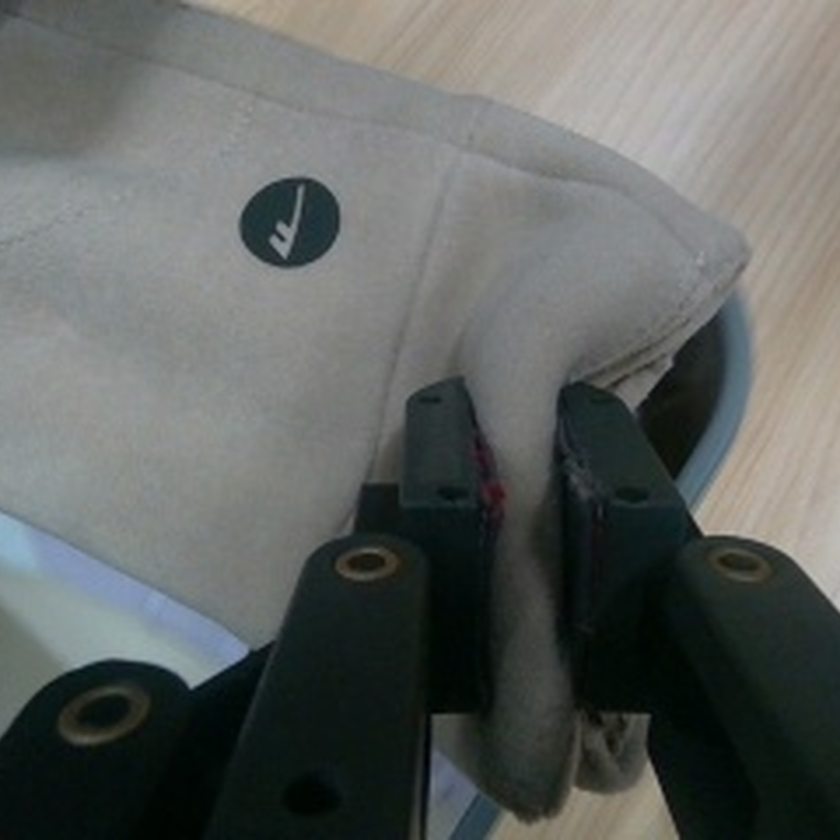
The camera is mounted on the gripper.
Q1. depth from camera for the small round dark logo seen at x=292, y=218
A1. 13.2 cm.

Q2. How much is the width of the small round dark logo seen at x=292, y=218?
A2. 1.6 cm.

